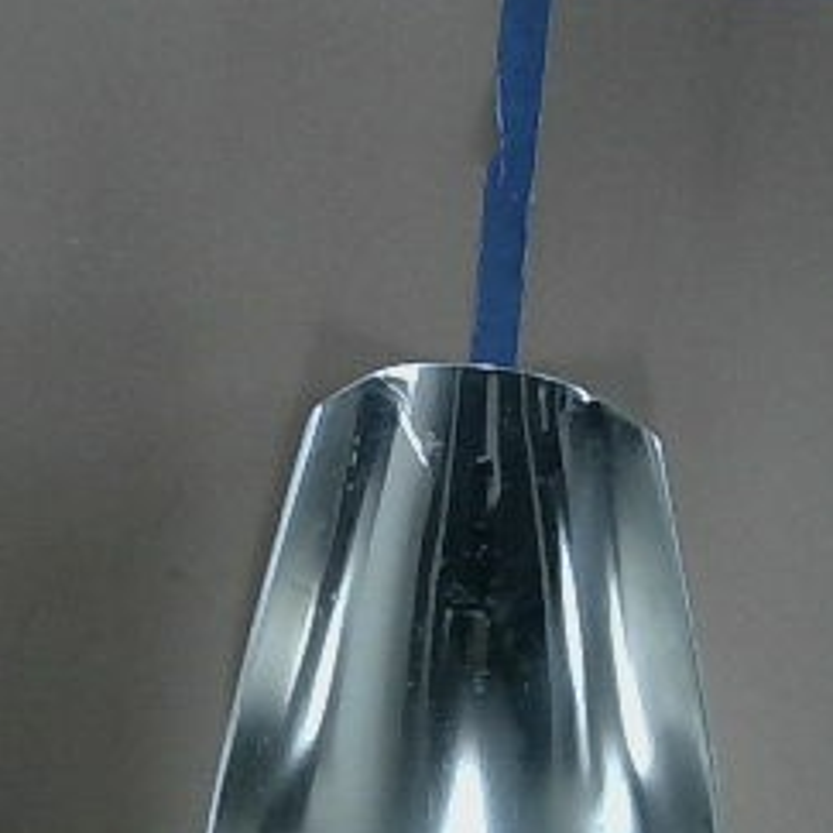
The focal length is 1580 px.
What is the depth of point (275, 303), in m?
0.332
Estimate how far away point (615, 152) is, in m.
0.333
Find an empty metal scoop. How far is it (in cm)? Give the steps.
Pixel: (467, 807)
Endpoints: (214, 824), (711, 824)
Span in the image = 711 − 214 = 497 px
Actual span ≈ 9.8 cm
Distance = focal length × actual span / span in the image = 1580 × 9.8 / 497 = 31.2 cm
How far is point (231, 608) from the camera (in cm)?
33.2
